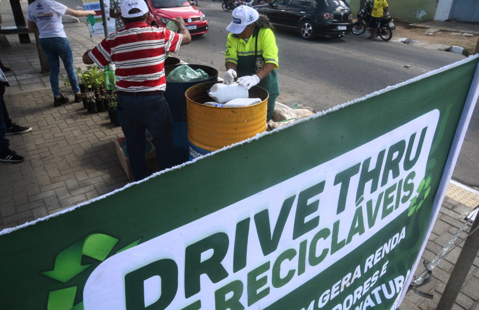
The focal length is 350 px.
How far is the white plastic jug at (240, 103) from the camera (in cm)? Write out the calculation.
Opposite edges: (226, 102), (260, 102)
Actual size: about 27.5 cm
Size in pixels = 260 - 226 = 34 px
Distance from the camera = focal length * actual size / size in pixels = 350 * 27.5 / 34 = 283.1 cm
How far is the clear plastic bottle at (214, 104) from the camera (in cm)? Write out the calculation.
Opposite edges: (203, 103), (223, 106)
Actual size: about 16.6 cm
Size in pixels = sqrt((223 - 203)^2 + (106 - 103)^2) = 20 px
Distance from the camera = focal length * actual size / size in pixels = 350 * 16.6 / 20 = 290.5 cm
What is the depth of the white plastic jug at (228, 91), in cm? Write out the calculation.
Opposite edges: (208, 93), (248, 91)
Actual size: about 34.7 cm
Size in pixels = sqrt((248 - 208)^2 + (93 - 91)^2) = 40 px
Distance from the camera = focal length * actual size / size in pixels = 350 * 34.7 / 40 = 303.6 cm
